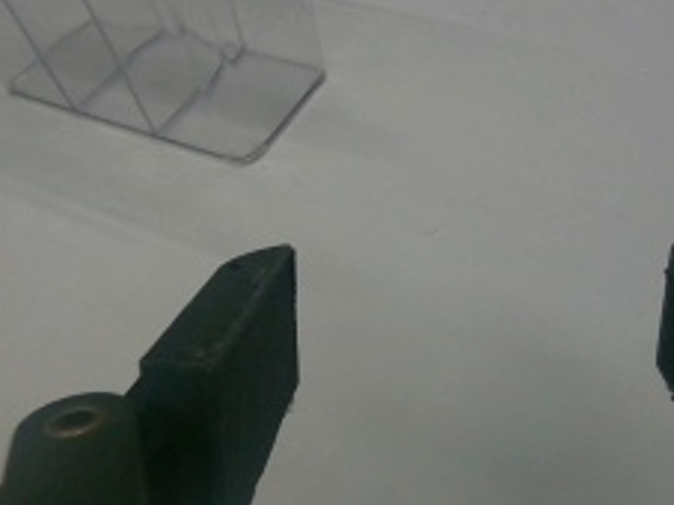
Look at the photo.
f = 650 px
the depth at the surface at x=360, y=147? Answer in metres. Somewhere near 0.234 m.
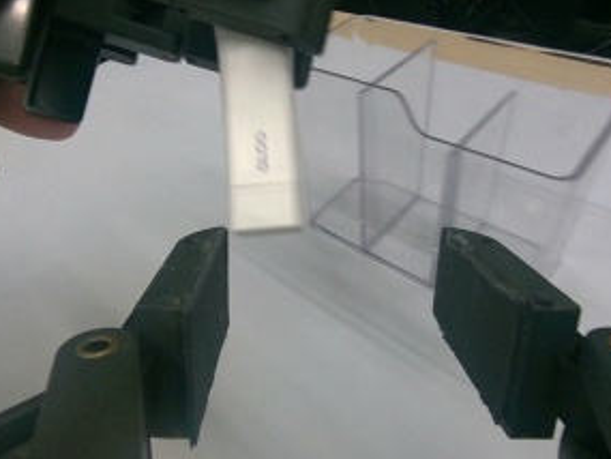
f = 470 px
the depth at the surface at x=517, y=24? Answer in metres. Somewhere near 1.701 m.
